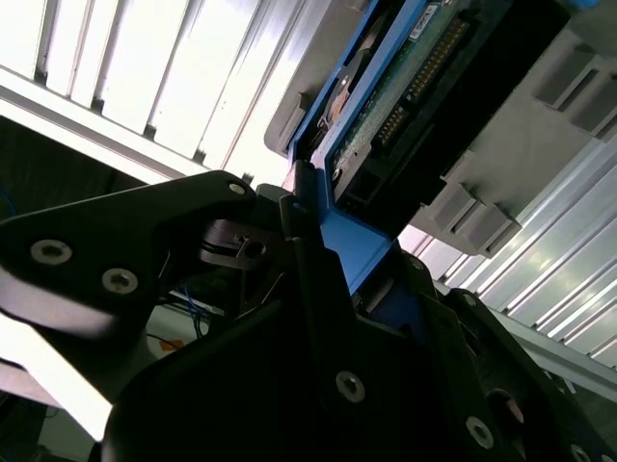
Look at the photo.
What's the distance to the spot at pixel (276, 122) from the camera position?
=> 27.2 cm.
What's the distance to the spot at pixel (40, 105) from the camera position?
=> 27.6 cm.
What's the distance to the spot at pixel (125, 131) from the camera position?
=> 28.4 cm.
What's the distance to the spot at pixel (83, 370) from the camera position?
=> 6.3 cm.
What's the distance to the spot at pixel (475, 195) from the camera position?
=> 28.6 cm.
What's the distance to the spot at pixel (242, 218) from the camera position?
=> 10.9 cm.
Is the spot at pixel (352, 260) nearer than 6 cm to the camera or not? True or false?
=> False.
